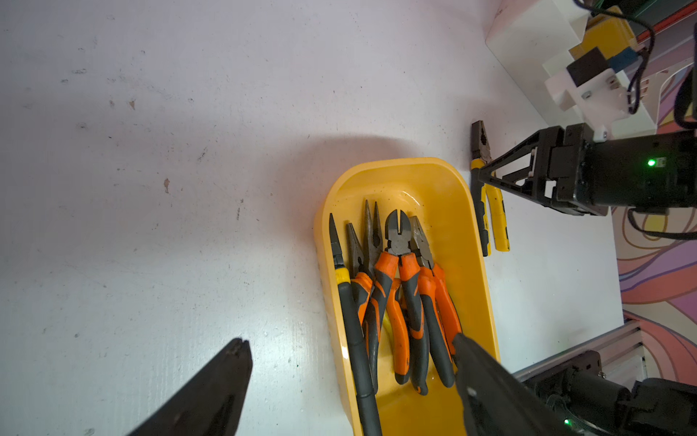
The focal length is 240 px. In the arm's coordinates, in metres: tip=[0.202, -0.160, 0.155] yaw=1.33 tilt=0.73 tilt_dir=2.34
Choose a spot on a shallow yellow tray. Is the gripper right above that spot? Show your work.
Shallow yellow tray: at (422, 186)
Going straight down, the gripper lands at: (281, 293)
Error right in the picture ≈ 0.148 m
Error up in the picture ≈ 0.103 m
Picture right, in the arm's axes = (cos(yaw), sin(yaw)) = (cos(1.33), sin(1.33)) = (0.238, 0.971)
Picture up, in the arm's axes = (-sin(yaw), cos(yaw)) = (-0.971, 0.238)
Move = error right × picture right + error up × picture up = 0.148 × (0.238, 0.971) + 0.103 × (-0.971, 0.238) = (-0.065, 0.168) m
Goal = tip + move = (0.202, -0.160) + (-0.065, 0.168) = (0.137, 0.008) m
Length of the move = √((-0.065)² + 0.168²) = 0.180 m
Lined up (within 0.02 m)? 0.180 ≥ 0.02, so no
